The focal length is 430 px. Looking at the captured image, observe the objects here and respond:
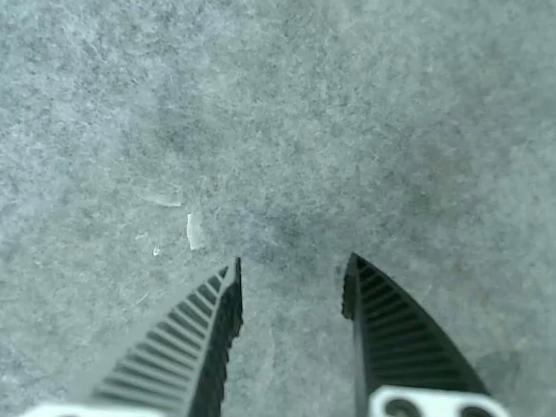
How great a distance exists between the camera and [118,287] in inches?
5.90

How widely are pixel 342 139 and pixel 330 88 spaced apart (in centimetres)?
1.7

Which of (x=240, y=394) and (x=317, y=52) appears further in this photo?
(x=240, y=394)

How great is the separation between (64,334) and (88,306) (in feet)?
0.044

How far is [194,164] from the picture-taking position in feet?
0.472

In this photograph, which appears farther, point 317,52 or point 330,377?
point 330,377

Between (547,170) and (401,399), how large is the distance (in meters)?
0.121

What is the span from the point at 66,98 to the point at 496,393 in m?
0.189

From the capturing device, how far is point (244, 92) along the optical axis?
14.1 cm

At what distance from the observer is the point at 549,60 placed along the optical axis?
5.82 inches

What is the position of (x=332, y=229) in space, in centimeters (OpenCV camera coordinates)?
(1.9, 0.7, 15.2)

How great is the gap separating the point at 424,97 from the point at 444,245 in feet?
0.173

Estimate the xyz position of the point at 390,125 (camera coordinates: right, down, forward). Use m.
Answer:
(0.038, -0.028, 0.147)

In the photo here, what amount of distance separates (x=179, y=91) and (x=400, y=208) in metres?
0.085

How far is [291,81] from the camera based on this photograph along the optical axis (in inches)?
5.55

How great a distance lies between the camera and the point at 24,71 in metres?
0.133

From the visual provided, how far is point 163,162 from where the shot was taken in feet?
0.469

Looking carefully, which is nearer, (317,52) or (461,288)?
(317,52)

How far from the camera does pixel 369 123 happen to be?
146 mm

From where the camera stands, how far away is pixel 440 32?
0.467 feet

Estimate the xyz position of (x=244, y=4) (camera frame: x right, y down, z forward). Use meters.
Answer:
(-0.010, -0.064, 0.135)
